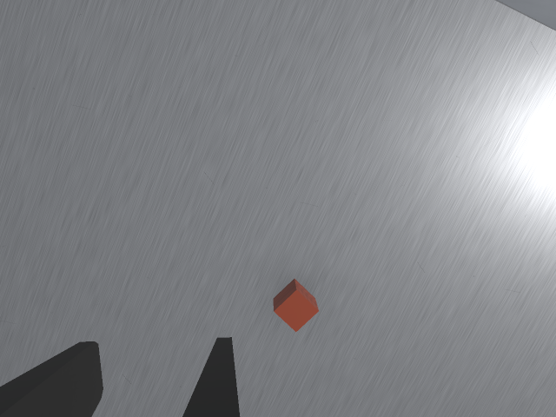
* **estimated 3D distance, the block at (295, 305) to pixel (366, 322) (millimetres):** 79
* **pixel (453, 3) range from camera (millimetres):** 338
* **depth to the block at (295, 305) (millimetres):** 354
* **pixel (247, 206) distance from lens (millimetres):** 364
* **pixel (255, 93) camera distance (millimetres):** 347
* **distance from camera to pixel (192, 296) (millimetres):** 379
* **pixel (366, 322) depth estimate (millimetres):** 388
